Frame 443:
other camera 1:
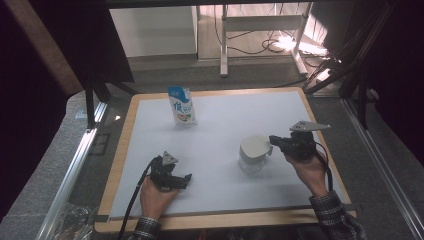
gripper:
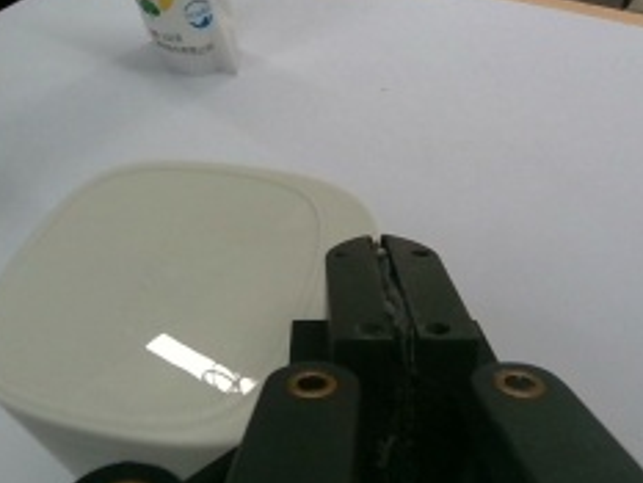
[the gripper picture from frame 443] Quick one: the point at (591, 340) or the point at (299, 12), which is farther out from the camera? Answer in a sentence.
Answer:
Depth comparison of the point at (299, 12) and the point at (591, 340): the farther is the point at (299, 12).
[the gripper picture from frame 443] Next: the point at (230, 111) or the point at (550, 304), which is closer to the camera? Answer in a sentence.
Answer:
Looking at the point at (230, 111) and the point at (550, 304), what sits nearer the lens is the point at (550, 304).
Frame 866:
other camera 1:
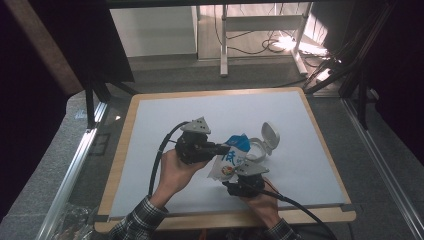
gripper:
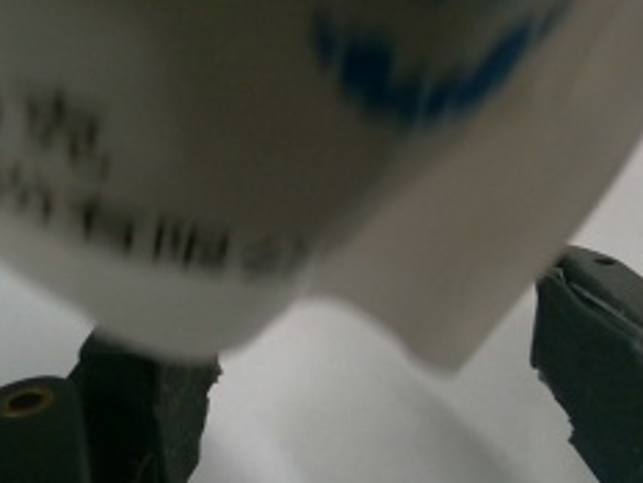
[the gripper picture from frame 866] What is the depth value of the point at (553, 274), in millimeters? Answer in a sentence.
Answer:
The point at (553, 274) has a depth from the camera of 89 millimeters.
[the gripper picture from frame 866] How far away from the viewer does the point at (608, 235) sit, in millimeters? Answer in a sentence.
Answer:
The z-distance from the camera to the point at (608, 235) is 165 millimeters.
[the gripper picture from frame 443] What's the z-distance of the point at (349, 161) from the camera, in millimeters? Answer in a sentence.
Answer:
The z-distance from the camera to the point at (349, 161) is 326 millimeters.
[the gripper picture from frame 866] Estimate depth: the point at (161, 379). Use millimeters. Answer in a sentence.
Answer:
The photo places the point at (161, 379) at a depth of 70 millimeters.
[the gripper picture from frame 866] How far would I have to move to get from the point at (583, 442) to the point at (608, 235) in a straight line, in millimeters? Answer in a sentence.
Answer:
The distance of the point at (583, 442) from the point at (608, 235) is about 98 millimeters.
